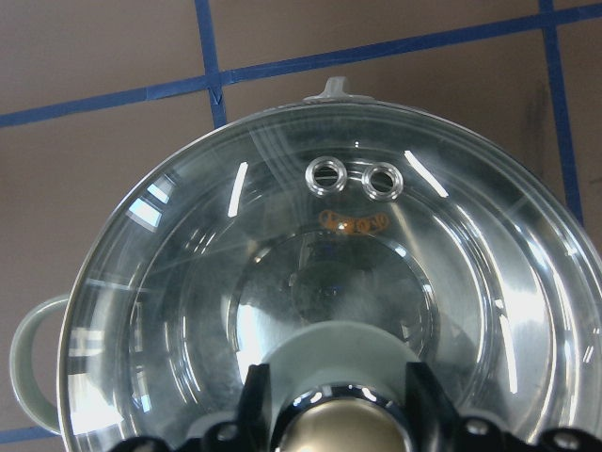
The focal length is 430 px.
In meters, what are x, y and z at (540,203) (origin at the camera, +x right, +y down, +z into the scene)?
(0.096, -0.008, 0.179)

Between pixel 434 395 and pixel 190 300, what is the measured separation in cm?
15.0

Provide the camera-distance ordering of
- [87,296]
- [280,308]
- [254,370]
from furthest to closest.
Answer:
[280,308] > [87,296] > [254,370]

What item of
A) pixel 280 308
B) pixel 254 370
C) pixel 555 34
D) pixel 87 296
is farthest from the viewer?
pixel 555 34

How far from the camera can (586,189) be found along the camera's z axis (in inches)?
12.17

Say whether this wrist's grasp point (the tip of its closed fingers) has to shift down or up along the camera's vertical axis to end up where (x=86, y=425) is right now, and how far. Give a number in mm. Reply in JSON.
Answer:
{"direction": "down", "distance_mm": 29}

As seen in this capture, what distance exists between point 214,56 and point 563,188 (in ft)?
0.879

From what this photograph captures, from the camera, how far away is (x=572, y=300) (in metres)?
0.184

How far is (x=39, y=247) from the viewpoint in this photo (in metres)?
0.325

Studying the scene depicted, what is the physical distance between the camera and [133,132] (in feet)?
1.045

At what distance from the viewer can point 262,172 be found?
21.4 cm

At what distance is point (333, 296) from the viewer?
0.258 meters

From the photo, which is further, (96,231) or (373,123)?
(96,231)

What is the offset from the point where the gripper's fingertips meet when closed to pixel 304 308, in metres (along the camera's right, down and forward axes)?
(-0.012, -0.010, 0.097)

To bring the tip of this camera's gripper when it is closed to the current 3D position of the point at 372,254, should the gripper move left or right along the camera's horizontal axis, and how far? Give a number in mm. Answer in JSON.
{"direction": "right", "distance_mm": 28}

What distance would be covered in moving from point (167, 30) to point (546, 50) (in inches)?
10.67

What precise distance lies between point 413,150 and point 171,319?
0.496 ft

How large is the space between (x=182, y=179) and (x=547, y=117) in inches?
10.18

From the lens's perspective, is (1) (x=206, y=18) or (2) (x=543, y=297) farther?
(1) (x=206, y=18)

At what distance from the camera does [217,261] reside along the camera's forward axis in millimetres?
241

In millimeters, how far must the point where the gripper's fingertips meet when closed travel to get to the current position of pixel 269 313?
100

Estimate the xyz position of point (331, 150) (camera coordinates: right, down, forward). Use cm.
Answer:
(1.2, -3.5, 20.7)

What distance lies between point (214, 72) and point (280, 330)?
189 millimetres

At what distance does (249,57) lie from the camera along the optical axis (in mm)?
313

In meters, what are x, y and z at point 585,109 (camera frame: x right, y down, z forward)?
(0.198, -0.080, 0.307)

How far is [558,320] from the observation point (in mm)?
193
